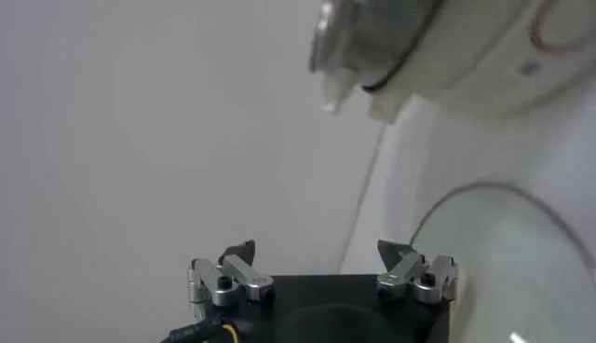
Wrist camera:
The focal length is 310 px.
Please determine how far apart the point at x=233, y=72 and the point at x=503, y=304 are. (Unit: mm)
Roughly 601 millimetres
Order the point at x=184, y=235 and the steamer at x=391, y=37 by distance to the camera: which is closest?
The steamer at x=391, y=37
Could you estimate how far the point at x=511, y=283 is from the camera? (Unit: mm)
Roughly 279 millimetres
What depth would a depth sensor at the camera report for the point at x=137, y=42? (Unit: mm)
Roughly 628 millimetres
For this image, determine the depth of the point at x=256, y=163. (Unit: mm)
Roughly 693 millimetres
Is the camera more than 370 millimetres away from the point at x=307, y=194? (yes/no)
Yes
